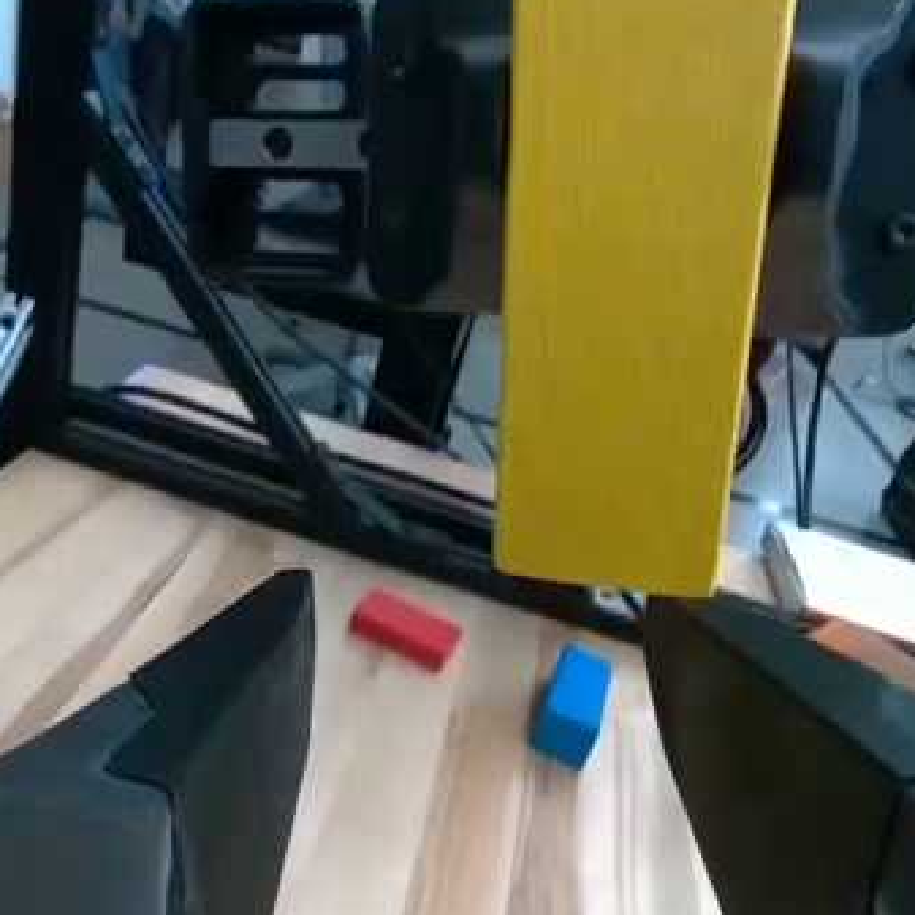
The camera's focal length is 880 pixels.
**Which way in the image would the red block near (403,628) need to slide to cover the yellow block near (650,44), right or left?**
right

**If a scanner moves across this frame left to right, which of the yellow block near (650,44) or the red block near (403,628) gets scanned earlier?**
the red block

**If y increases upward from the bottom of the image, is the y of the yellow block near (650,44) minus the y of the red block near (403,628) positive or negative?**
positive

